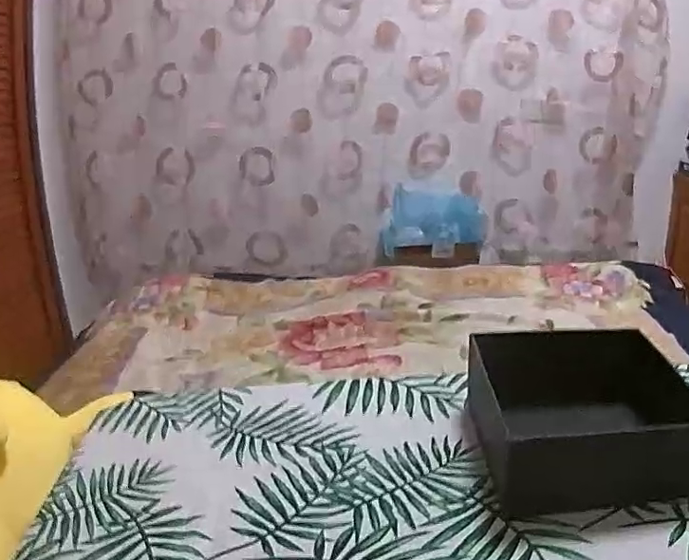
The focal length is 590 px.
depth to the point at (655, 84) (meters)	1.97
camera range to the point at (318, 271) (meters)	2.27
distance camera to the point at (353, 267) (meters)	2.27
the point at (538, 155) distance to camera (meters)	2.10
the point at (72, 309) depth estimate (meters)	2.32
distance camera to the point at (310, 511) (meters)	0.32
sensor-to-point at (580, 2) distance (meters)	1.91
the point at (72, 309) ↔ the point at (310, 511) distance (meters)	2.31
